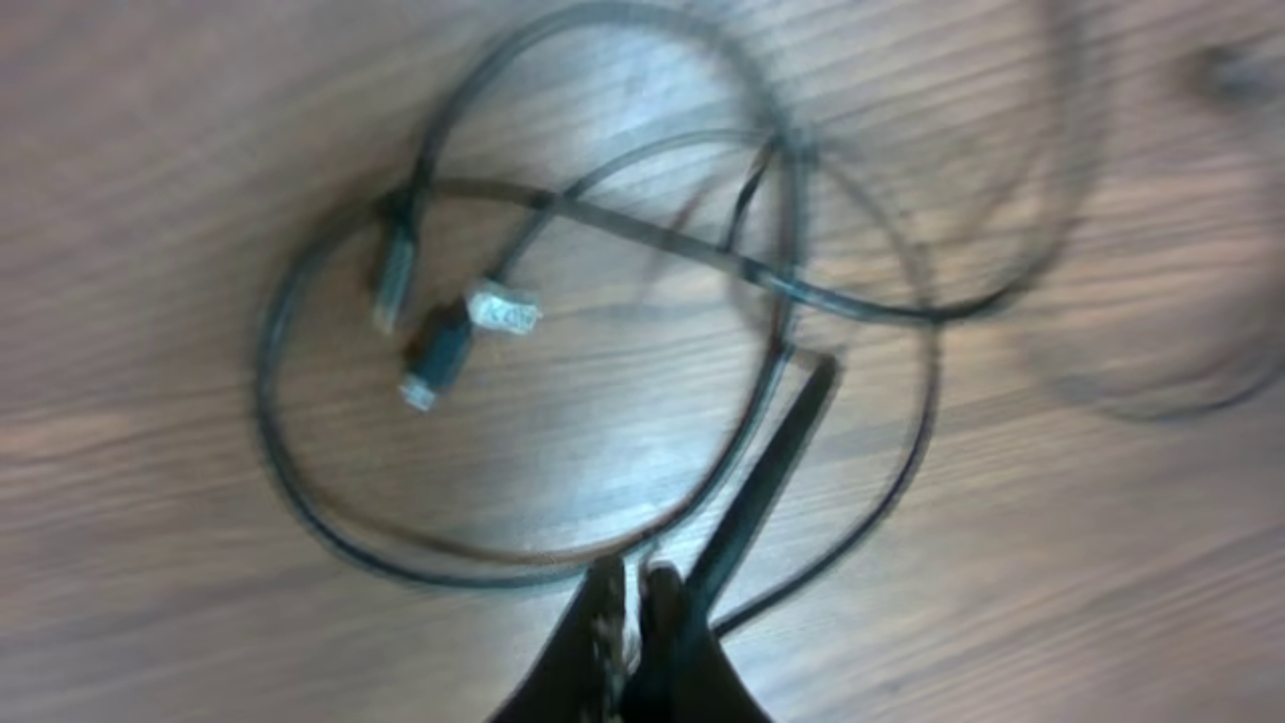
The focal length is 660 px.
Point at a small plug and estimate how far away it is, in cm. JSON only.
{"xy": [434, 360], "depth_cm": 20.6}
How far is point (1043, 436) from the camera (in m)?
0.254
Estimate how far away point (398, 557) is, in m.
0.228
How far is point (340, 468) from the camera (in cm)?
21.5
